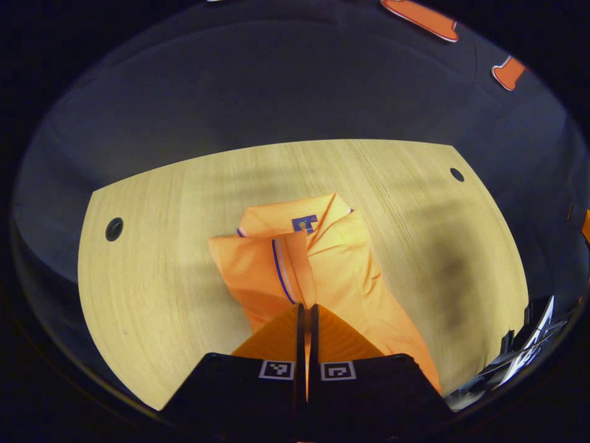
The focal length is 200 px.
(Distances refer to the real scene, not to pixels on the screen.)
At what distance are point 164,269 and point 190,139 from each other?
0.905ft

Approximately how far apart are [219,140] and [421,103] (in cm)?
44.5

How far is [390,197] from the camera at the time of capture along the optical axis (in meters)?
0.335

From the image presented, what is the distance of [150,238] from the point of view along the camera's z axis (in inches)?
11.22

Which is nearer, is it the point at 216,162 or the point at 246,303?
the point at 246,303

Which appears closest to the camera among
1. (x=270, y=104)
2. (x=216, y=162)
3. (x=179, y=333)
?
(x=179, y=333)

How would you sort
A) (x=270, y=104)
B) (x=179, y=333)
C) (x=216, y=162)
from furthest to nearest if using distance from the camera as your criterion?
(x=216, y=162)
(x=270, y=104)
(x=179, y=333)

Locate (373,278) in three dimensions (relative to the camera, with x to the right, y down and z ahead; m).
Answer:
(0.112, 0.092, 0.254)

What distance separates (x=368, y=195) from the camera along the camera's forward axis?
33.5cm

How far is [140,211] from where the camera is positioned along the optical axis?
311 millimetres

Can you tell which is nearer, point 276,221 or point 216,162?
point 276,221

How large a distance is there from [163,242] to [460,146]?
2.825ft

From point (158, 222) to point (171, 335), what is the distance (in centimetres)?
22.2

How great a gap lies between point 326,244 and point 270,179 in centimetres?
17.0

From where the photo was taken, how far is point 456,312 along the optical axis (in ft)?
0.727

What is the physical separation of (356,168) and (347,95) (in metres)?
0.169

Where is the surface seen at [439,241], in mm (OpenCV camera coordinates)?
(265, 40, 291)

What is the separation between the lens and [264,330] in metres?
0.105

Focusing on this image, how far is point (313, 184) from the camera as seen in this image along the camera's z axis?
34.6 cm

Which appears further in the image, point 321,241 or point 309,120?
point 309,120

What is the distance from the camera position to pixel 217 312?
23.2 centimetres

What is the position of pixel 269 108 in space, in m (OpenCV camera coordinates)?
(-0.048, -0.227, 0.294)

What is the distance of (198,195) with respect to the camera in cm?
33.1
